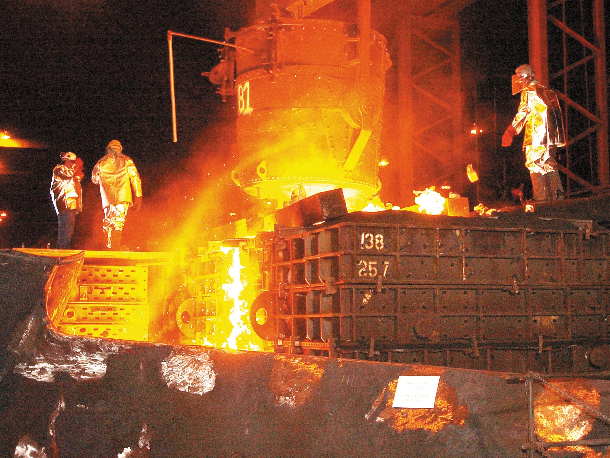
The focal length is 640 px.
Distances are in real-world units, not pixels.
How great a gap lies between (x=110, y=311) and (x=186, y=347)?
7.69 meters

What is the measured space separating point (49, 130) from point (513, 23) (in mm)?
14823

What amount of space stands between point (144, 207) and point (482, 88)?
39.9 ft

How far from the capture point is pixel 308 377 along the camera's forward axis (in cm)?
438

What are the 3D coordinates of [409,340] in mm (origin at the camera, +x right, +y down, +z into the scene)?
(1281, 1359, 7784)

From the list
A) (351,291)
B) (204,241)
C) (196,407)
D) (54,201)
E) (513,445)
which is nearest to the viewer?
(513,445)

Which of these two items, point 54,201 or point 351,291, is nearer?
point 351,291

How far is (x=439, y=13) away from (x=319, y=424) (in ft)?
57.1

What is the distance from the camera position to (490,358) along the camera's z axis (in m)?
7.99

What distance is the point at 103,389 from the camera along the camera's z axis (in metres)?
4.61

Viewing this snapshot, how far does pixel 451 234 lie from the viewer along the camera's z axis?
819 cm

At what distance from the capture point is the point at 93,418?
14.9 feet

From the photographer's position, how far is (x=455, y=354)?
7.89 meters

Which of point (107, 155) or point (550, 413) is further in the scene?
point (107, 155)

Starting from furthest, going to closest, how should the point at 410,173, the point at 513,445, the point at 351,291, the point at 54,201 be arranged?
the point at 410,173 > the point at 54,201 > the point at 351,291 > the point at 513,445

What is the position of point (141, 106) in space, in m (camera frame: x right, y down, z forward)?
(-5.00, -3.75, 19.60)

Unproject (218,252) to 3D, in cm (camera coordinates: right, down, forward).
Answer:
(-166, 46, 1229)

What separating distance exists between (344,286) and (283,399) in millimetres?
3302

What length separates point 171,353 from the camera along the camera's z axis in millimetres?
4612

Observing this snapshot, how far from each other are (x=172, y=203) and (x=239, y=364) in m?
14.8

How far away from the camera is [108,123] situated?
19.7 meters

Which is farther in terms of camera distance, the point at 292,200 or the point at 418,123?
the point at 418,123

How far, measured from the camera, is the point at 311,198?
8.41 metres
